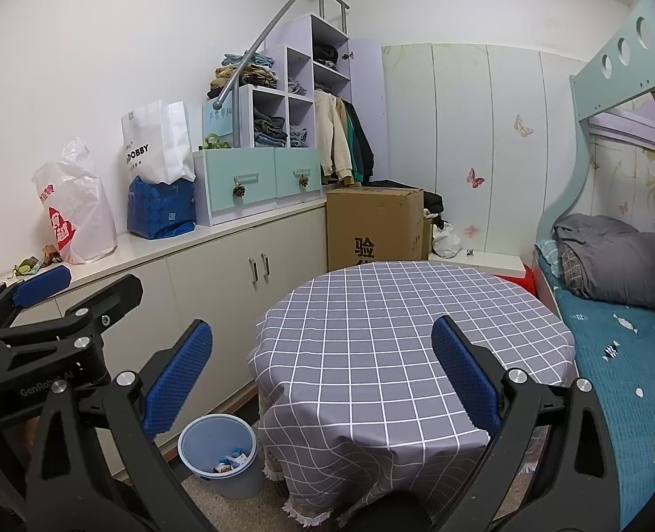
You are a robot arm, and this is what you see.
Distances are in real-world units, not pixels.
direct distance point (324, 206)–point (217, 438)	1192 mm
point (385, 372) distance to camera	355 mm
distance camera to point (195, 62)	998 mm
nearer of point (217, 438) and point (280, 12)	point (217, 438)
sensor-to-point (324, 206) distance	1432 mm
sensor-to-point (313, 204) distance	1365 mm
